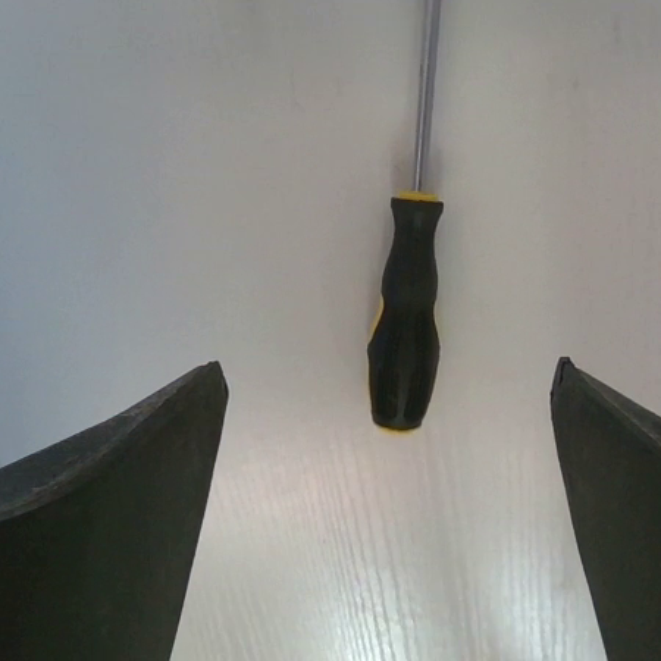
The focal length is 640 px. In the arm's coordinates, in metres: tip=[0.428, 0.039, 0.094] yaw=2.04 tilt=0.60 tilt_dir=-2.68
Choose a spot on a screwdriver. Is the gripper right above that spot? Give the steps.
Screwdriver: pixel (403, 351)
Where the gripper would land: (386, 305)
Gap right in the image ~ 0.005 m
Gap up in the image ~ -0.015 m
Image right, in the arm's axes = (cos(yaw), sin(yaw)) = (cos(2.04), sin(2.04)) = (-0.452, 0.892)
Image up, in the arm's axes = (-sin(yaw), cos(yaw)) = (-0.892, -0.452)
Move = gap right * image right + gap up * image up = 0.005 * (-0.452, 0.892) + (-0.015) * (-0.892, -0.452) = (0.011, 0.011) m
Target = tip + move = (0.428, 0.039) + (0.011, 0.011) = (0.439, 0.050) m
Length of the move = sqrt(0.011**2 + 0.011**2) = 0.016 m
Lined up (within 0.02 m)? 0.016 < 0.02, so yes
